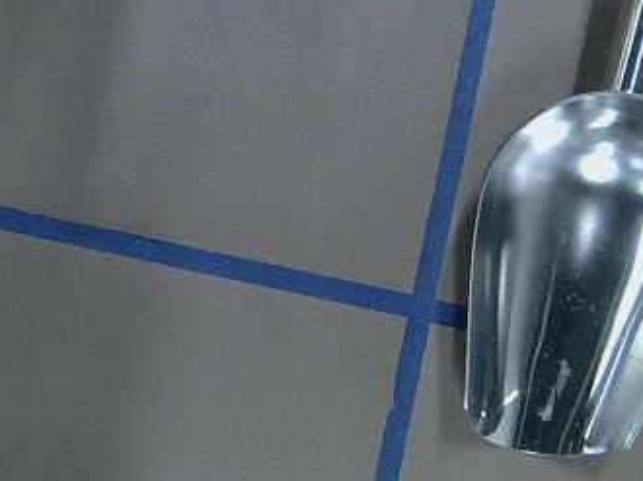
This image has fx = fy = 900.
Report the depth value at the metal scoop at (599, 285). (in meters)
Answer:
About 0.363 m.
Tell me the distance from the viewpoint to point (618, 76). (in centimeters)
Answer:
It's about 36.6 cm away.
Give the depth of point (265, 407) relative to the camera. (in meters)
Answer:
Point (265, 407) sits about 0.376 m away.
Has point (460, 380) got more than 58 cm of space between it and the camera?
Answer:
No.
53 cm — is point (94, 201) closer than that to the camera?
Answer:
Yes.
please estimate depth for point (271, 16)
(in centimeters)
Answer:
Around 39.2 cm.
